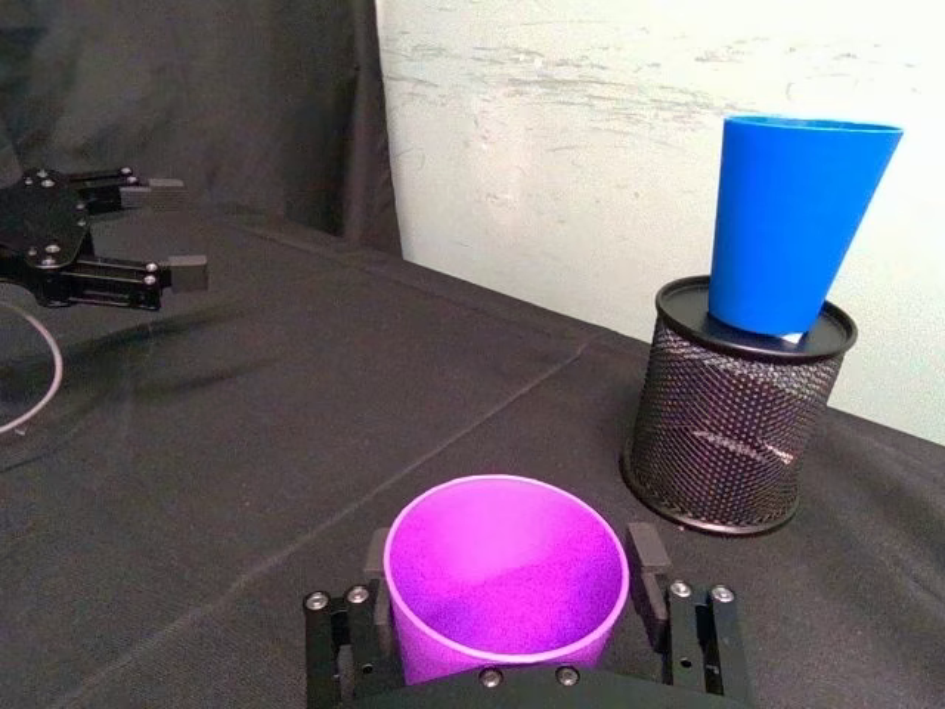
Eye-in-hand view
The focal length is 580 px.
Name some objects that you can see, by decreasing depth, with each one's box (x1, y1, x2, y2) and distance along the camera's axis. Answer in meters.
- black mesh holder: [622, 276, 856, 535], 0.245 m
- blue cup: [709, 117, 902, 337], 0.212 m

